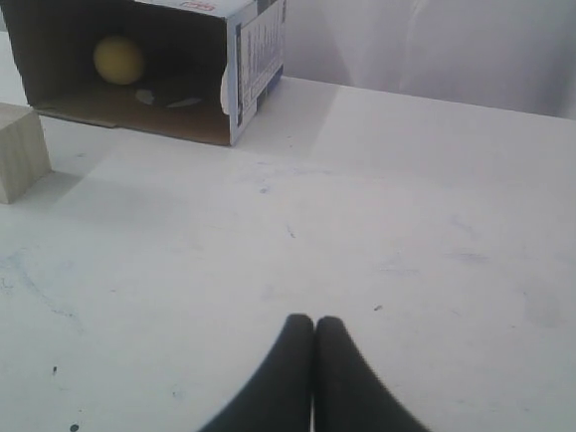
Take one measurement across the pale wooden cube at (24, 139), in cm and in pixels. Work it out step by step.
Actual size ~ 7.4 cm
Opposite edges: (24, 107), (24, 192)
Size in pixels = 192 - 107 = 85 px
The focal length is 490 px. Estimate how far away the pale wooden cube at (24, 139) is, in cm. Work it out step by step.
Depth = focal length * actual size / size in pixels = 490 * 7.4 / 85 = 42.7 cm
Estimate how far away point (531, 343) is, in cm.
34.3
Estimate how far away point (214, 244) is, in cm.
40.2
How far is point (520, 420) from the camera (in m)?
0.29
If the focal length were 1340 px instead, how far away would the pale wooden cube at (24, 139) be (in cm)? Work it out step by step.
Depth = focal length * actual size / size in pixels = 1340 * 7.4 / 85 = 116.7 cm
